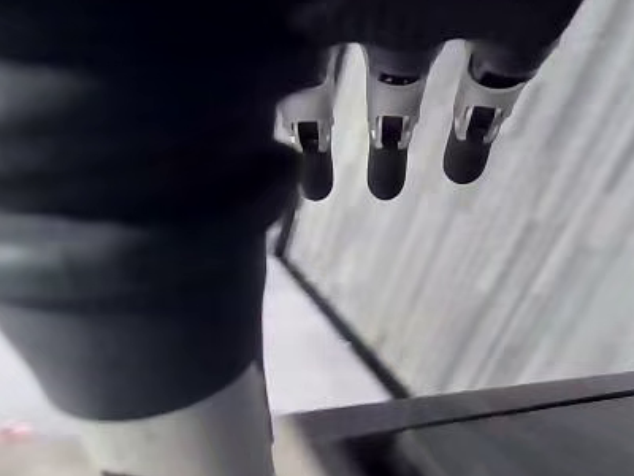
How far back from the lens is the surface at (436, 27)? Answer in centimetres. Answer: The surface at (436, 27) sits about 7.4 centimetres away.
The surface at (249, 337) and the surface at (530, 302): which one is nearer to the camera? Answer: The nearer one is the surface at (249, 337).
distance from camera to the surface at (339, 246)? Answer in centimetres. Answer: Around 129.8 centimetres.
how far away is the surface at (322, 138) from the camera in this shot
Answer in centimetres. Answer: 15.3 centimetres or so.
Guess how far the surface at (363, 375) is from the lens. Answer in centimetres. Answer: That's 96.6 centimetres.
